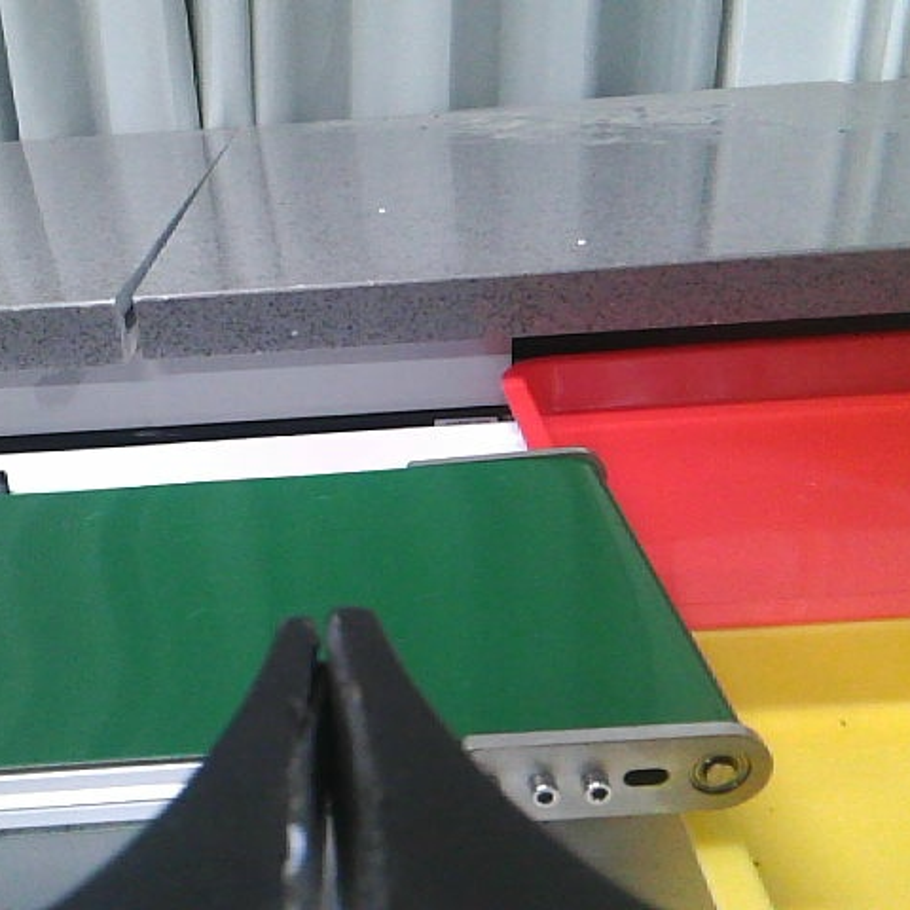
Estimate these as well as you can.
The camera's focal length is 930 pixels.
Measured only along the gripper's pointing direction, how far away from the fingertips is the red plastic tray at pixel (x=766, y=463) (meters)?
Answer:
It's 0.36 m.
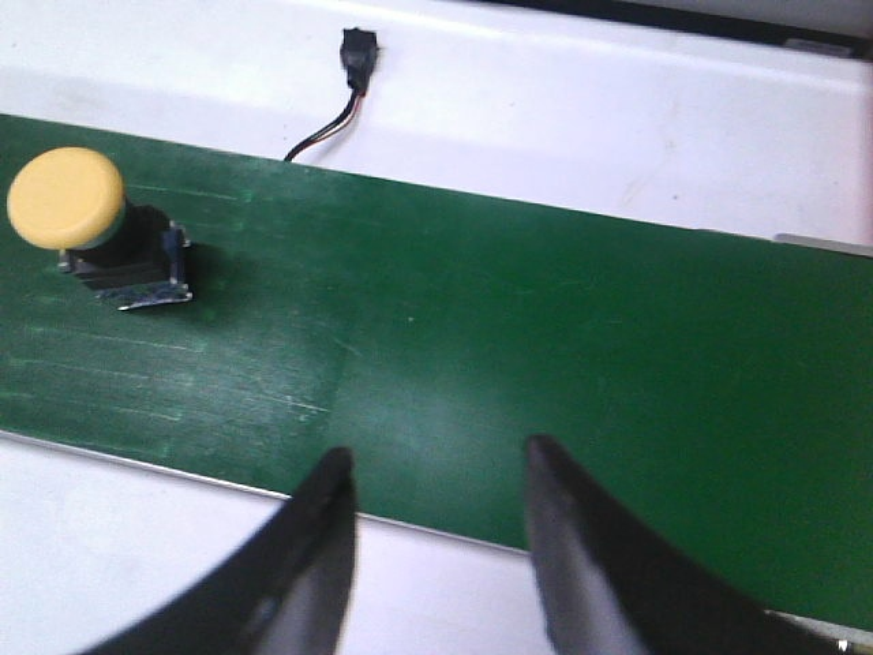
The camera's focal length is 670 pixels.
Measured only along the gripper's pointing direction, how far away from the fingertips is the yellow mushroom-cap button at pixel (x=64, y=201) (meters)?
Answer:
It's 0.12 m.
